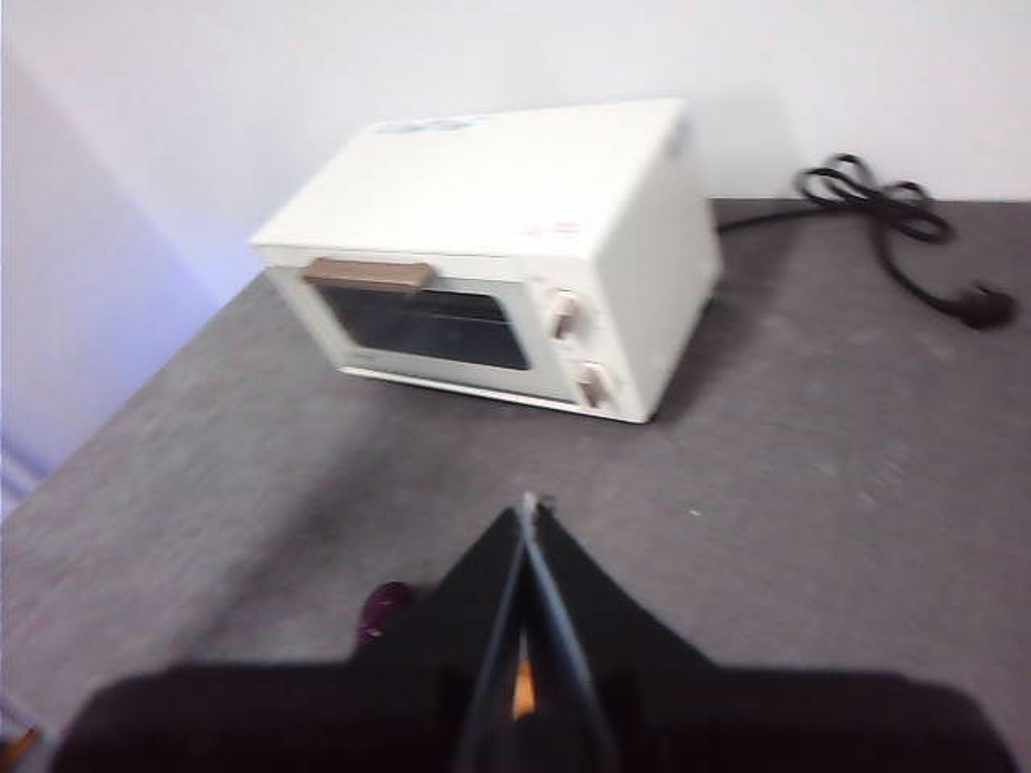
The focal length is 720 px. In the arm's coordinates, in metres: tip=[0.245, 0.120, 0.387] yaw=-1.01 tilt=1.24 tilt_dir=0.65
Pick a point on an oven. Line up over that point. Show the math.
Oven: at (501, 268)
Spot straight below the gripper: below the image
Gap right in the image ≈ -0.064 m
Gap up in the image ≈ 0.376 m
Image right, in the arm's axes = (cos(yaw), sin(yaw)) = (cos(-1.01), sin(-1.01)) = (0.532, -0.847)
Image up, in the arm's axes = (-sin(yaw), cos(yaw)) = (0.847, 0.532)
Move = gap right × image right + gap up × image up = -0.064 × (0.532, -0.847) + 0.376 × (0.847, 0.532) = (0.284, 0.254) m
Goal = tip + move = (0.245, 0.120) + (0.284, 0.254) = (0.529, 0.374) m
Length of the move = √(0.284² + 0.254²) = 0.381 m
Lined up to begin with (within 0.02 m)? 0.381 ≥ 0.02, so no
